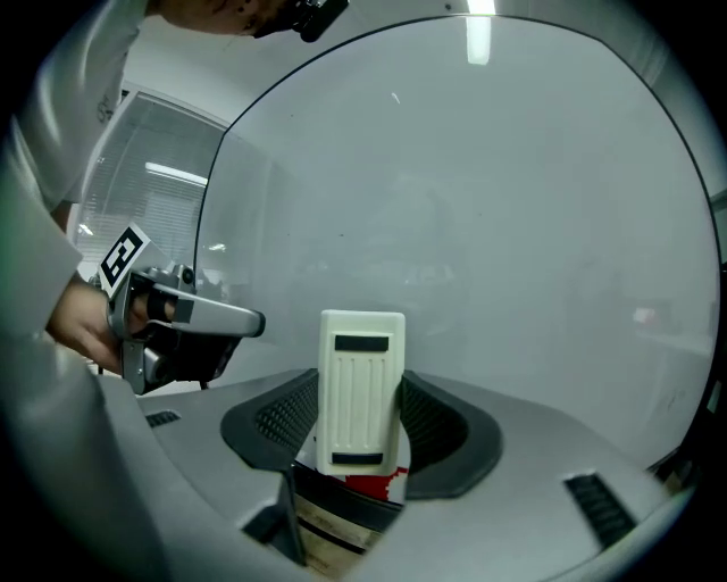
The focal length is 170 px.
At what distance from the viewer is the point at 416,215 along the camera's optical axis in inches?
5.54

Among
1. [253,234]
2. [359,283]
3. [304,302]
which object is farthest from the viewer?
[253,234]

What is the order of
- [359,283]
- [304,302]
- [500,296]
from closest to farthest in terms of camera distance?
[500,296] → [359,283] → [304,302]

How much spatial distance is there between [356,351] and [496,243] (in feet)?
0.43

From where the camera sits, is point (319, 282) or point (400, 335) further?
point (319, 282)

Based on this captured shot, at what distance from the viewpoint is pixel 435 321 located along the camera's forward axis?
135mm

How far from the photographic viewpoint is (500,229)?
0.369ft

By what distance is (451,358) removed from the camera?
0.13m

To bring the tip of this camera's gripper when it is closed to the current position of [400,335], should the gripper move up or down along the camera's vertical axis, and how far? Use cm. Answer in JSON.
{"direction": "up", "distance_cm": 2.6}

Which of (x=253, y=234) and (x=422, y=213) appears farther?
(x=253, y=234)

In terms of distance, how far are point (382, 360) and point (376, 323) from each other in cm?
2.2

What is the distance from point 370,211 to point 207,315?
172 millimetres

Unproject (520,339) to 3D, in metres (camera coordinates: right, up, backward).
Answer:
(0.124, -0.040, -0.105)

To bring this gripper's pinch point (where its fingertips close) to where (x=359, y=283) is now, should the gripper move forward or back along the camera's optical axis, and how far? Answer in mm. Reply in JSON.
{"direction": "forward", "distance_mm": 57}

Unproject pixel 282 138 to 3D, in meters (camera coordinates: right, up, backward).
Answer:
(-0.142, 0.260, -0.222)

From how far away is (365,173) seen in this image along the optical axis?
0.16 metres

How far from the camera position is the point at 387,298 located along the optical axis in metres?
0.15

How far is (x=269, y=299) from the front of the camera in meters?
0.22

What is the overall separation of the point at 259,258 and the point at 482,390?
31.1 cm

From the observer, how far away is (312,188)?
18.9cm

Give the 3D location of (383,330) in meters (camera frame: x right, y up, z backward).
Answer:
(0.011, -0.024, -0.097)

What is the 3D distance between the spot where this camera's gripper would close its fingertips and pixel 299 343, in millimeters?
116

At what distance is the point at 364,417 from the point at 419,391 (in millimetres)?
42

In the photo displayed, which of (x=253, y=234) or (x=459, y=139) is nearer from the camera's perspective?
(x=459, y=139)

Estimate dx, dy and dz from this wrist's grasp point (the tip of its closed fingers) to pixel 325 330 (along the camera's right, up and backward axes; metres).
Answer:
(-0.016, 0.029, 0.008)

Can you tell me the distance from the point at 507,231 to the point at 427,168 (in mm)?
89

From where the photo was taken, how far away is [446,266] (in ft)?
0.43
